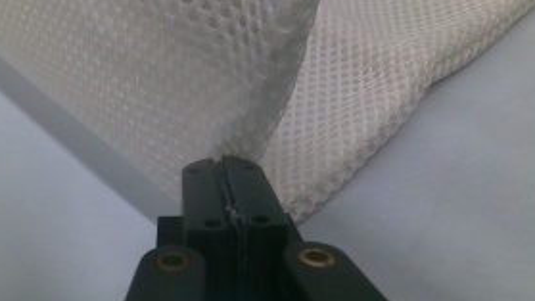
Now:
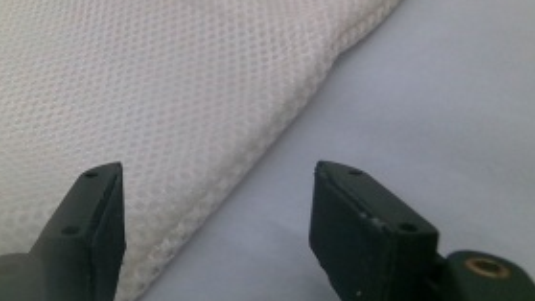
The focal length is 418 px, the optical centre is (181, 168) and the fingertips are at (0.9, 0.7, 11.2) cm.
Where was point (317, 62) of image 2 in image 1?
[412, 90]
